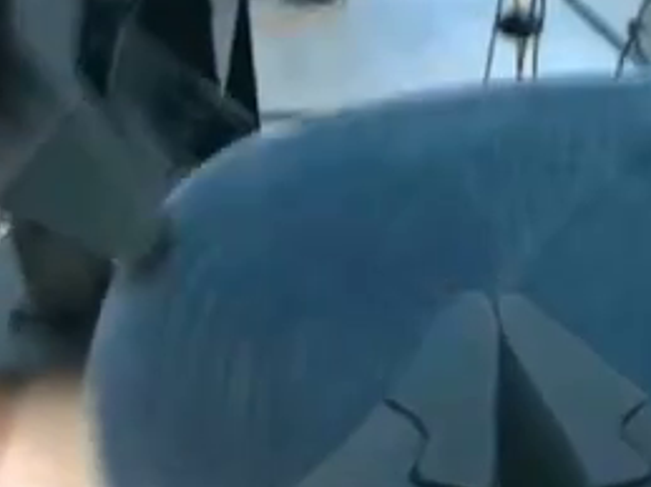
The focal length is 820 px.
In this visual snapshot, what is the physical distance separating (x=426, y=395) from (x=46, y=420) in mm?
350

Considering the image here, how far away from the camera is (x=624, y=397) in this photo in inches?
2.89

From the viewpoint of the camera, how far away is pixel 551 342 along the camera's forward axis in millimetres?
88

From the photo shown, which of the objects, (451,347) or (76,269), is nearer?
(451,347)

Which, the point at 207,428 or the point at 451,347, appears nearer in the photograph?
the point at 451,347

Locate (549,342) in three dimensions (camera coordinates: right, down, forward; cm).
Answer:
(2.5, 1.1, 8.8)

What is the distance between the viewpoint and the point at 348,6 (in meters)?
3.330

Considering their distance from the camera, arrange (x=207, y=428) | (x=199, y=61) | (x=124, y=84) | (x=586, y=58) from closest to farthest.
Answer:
(x=207, y=428) → (x=124, y=84) → (x=199, y=61) → (x=586, y=58)

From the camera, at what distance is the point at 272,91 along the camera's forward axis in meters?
2.663

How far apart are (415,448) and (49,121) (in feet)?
0.449

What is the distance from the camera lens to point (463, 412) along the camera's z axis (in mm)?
72

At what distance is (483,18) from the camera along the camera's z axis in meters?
3.153

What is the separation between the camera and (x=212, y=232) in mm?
156

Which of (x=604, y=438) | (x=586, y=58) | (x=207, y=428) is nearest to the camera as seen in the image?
(x=604, y=438)

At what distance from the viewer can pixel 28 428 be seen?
0.389m

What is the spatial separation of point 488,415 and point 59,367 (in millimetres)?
353

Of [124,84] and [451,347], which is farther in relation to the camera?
[124,84]

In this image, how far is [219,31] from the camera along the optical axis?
0.766 metres

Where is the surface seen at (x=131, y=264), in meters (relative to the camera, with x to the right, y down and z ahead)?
(-0.037, 0.004, 0.166)

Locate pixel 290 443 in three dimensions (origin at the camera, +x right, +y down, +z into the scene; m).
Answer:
(-0.005, 0.030, 0.128)

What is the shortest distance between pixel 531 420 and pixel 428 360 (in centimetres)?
1.2

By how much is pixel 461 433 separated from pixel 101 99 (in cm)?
15.0

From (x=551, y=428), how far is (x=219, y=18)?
75.5cm
